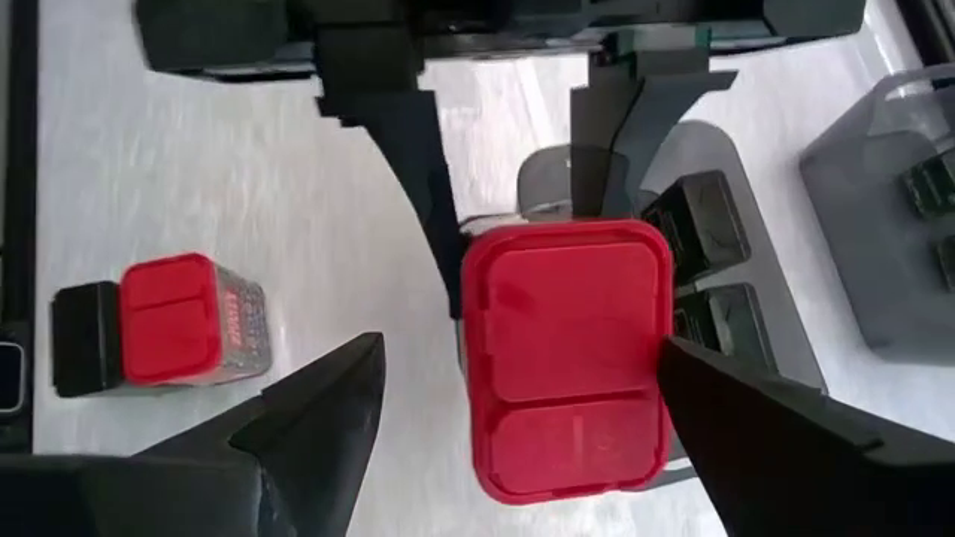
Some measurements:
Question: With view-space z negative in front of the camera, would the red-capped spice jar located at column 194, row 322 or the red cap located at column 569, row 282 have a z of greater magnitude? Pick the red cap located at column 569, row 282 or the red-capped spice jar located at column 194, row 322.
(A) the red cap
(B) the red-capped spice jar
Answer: B

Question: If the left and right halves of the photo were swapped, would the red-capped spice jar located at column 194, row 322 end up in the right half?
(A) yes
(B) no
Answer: A

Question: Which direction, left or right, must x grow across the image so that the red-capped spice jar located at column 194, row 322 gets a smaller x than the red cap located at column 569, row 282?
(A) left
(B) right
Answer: B

